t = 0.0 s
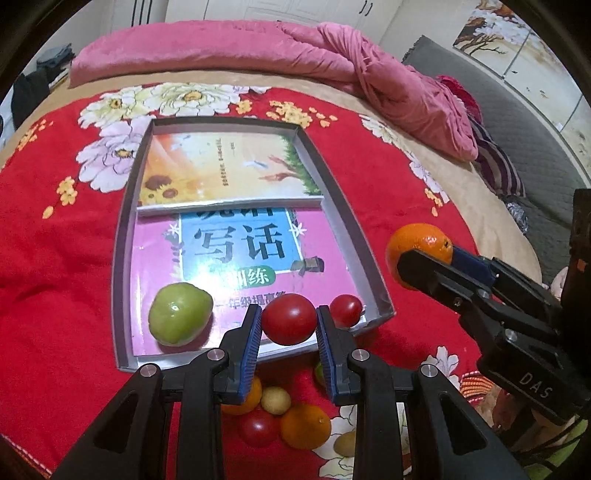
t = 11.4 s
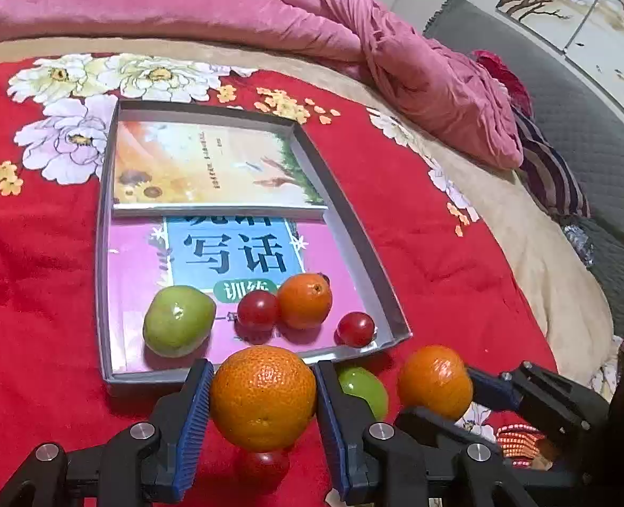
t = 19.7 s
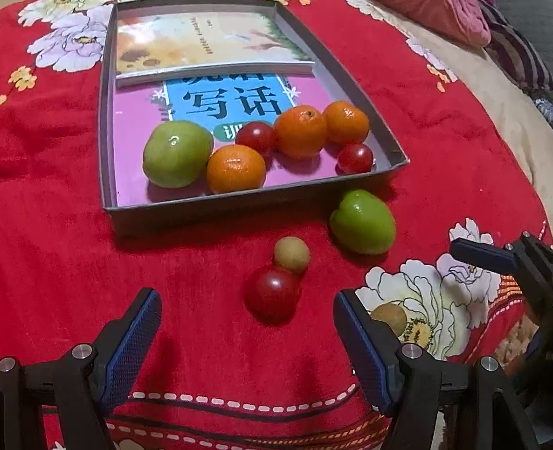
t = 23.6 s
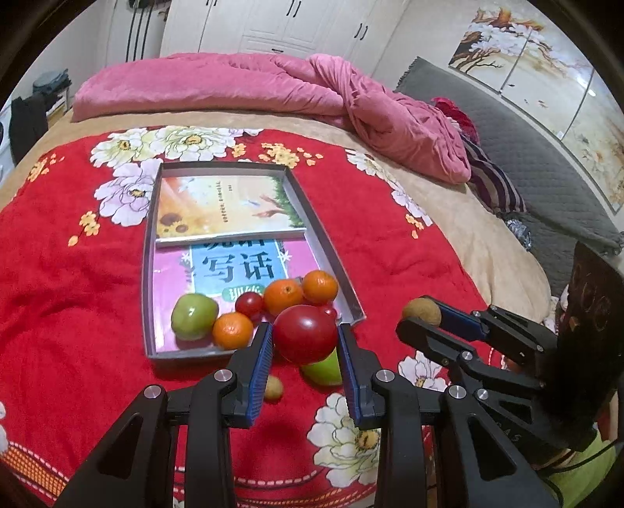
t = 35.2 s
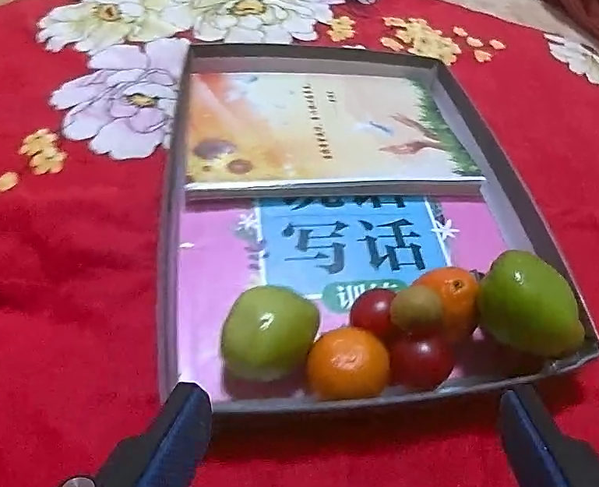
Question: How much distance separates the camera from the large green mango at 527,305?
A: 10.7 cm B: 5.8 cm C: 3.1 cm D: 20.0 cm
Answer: D

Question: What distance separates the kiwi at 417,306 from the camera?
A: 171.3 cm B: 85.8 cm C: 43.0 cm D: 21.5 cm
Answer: D

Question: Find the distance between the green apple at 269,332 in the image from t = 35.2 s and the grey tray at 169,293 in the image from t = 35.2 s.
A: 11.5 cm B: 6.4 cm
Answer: B

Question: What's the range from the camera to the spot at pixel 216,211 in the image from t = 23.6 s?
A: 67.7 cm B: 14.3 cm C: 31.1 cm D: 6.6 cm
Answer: C

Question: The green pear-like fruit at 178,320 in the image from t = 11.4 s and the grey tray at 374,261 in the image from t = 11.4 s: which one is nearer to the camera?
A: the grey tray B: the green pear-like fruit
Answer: B

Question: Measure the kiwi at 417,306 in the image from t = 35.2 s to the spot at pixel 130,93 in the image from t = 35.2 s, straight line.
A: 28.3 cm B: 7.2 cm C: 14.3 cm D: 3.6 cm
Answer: A

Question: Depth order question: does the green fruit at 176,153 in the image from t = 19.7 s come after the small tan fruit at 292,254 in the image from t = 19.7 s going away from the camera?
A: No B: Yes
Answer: A

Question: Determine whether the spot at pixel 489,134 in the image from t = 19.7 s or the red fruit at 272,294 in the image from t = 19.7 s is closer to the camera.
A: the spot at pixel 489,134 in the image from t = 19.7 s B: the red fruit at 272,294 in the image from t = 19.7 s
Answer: B

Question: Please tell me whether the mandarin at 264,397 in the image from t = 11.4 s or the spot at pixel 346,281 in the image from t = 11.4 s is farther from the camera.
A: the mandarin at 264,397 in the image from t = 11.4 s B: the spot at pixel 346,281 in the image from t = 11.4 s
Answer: B

